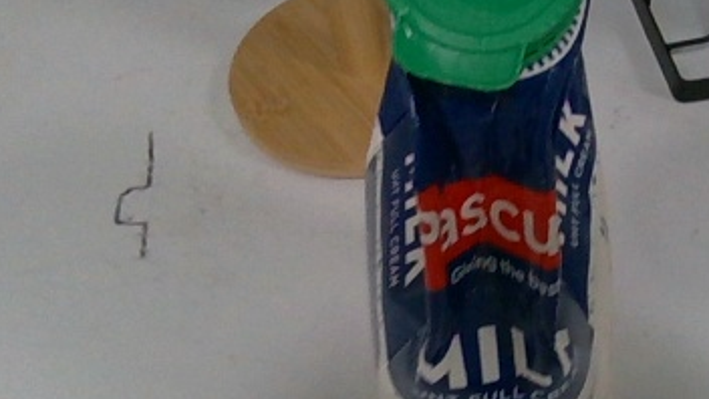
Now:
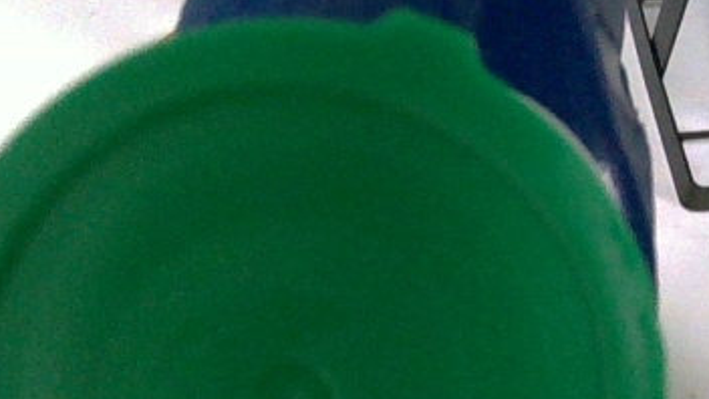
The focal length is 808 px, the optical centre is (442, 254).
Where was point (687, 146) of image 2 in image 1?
[675, 53]
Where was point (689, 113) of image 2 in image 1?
[674, 31]
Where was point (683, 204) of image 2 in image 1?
[677, 98]
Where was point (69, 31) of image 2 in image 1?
[177, 31]
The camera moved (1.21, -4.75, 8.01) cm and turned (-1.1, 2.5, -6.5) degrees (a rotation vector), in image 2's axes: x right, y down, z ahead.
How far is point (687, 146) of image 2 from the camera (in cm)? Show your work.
In image 1: (675, 53)
Lens distortion: small
With the camera's turn undone = (675, 53) rotated by (1.1, -2.5, 6.5) degrees = (660, 65)
Shift in y = 65 − 146 = -81 px
Pixels from centre = 65 − 254 = -189 px
Depth = (focal length × move down − pixels from centre × move ahead) ÷ shift = (808 × (-4.75) − (-189) × 8.01) ÷ (-81) = (-3838 − (-1513.89)) ÷ (-81) = -2324.11 ÷ (-81) = 28.7 cm
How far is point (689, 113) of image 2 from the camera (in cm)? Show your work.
In image 1: (674, 31)
Lens distortion: small
With the camera's turn undone = (674, 31) rotated by (1.1, -2.5, 6.5) degrees = (662, 43)
Shift in y = 43 − 113 = -70 px
Pixels from centre = 43 − 254 = -211 px
Depth = (focal length × move down − pixels from centre × move ahead) ÷ shift = (808 × (-4.75) − (-211) × 8.01) ÷ (-70) = (-3838 − (-1690.11)) ÷ (-70) = -2147.89 ÷ (-70) = 30.7 cm
